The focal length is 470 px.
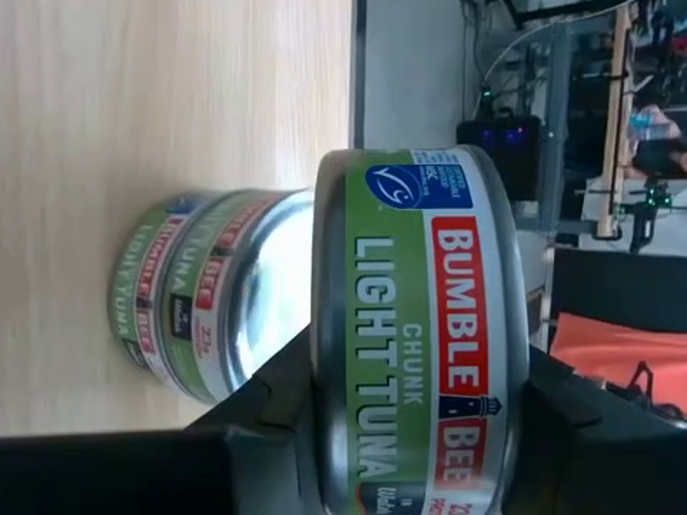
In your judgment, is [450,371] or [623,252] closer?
[450,371]

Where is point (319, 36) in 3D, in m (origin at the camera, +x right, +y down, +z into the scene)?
(-0.012, -0.120, 0.252)

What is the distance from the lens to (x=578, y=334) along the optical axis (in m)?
3.322

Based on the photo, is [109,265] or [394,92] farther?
[394,92]

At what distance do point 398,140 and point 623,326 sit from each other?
7.415ft

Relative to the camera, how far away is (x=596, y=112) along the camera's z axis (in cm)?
270.1

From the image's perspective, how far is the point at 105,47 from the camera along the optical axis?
16.2cm

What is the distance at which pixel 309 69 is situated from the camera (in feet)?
0.809

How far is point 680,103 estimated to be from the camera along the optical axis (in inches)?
113.06

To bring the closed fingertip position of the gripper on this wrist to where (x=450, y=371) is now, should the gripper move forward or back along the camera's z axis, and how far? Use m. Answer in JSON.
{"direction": "back", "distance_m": 0.038}

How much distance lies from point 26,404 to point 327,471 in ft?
0.415

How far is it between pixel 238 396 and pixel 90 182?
0.127 meters

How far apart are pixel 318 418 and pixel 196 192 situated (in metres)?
0.138

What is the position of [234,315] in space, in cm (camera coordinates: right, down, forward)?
(-3.2, 1.7, 14.0)

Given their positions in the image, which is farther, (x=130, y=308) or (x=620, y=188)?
(x=620, y=188)

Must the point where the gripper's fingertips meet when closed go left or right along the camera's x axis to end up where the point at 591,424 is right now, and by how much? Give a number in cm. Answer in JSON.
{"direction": "right", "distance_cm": 1.7}

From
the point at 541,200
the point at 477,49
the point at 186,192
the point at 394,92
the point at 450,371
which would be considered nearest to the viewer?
the point at 450,371

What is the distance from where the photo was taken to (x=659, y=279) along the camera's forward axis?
3.058 m

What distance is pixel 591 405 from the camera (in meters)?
0.063

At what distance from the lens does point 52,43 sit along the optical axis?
15.0cm

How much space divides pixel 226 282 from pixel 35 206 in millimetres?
67

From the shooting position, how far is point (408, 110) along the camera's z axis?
7.375ft

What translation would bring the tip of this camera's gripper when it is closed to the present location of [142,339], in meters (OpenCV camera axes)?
(-0.084, 0.009, 0.053)

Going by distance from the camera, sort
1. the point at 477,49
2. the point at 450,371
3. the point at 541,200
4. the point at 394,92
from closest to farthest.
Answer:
the point at 450,371, the point at 394,92, the point at 541,200, the point at 477,49

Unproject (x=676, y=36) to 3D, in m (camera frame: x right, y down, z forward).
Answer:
(2.141, -1.423, 2.872)

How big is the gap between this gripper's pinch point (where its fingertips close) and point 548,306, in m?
3.848

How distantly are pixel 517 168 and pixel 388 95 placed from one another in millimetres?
924
